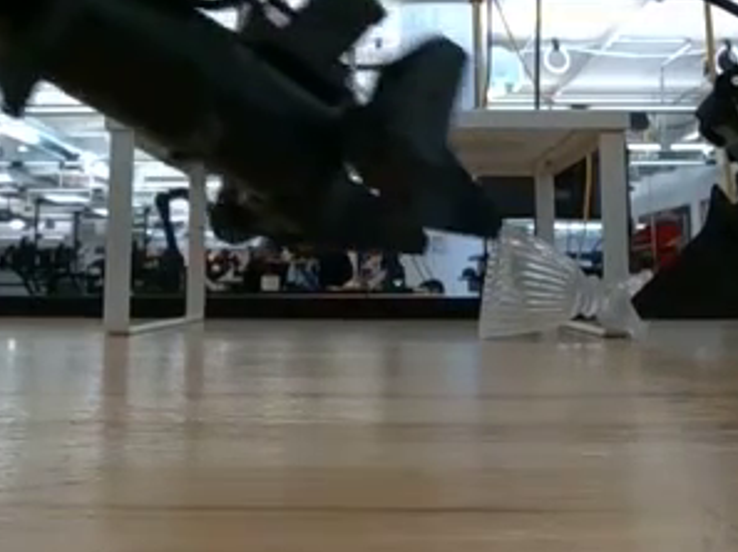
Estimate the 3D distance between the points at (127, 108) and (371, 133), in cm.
10.3
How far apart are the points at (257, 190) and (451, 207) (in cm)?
8.4
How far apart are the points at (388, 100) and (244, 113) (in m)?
0.07
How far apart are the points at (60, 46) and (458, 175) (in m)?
0.17
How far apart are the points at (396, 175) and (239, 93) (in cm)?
8.1
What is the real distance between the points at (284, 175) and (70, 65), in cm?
9.1
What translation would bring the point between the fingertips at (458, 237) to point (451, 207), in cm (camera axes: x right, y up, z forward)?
-0.9, 1.5, -5.0
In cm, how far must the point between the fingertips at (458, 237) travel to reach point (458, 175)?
5.5
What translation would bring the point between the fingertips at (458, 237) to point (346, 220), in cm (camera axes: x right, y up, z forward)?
-5.5, 0.8, 0.7
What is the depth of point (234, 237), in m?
0.42
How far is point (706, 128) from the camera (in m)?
0.36
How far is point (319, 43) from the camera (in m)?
0.35
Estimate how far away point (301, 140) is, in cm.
33.4
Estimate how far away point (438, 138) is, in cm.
28.5
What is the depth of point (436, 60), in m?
0.29
